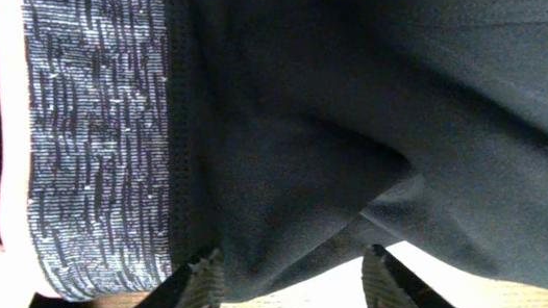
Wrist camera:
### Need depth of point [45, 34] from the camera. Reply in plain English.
Point [45, 34] is at a depth of 93 mm.

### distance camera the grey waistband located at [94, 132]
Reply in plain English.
The camera sees the grey waistband located at [94, 132] at a depth of 99 mm.

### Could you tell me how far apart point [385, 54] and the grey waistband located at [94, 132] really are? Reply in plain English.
The estimated distance from the grey waistband located at [94, 132] to point [385, 54] is 91 mm.

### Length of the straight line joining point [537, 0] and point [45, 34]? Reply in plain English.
The distance of point [537, 0] from point [45, 34] is about 141 mm.

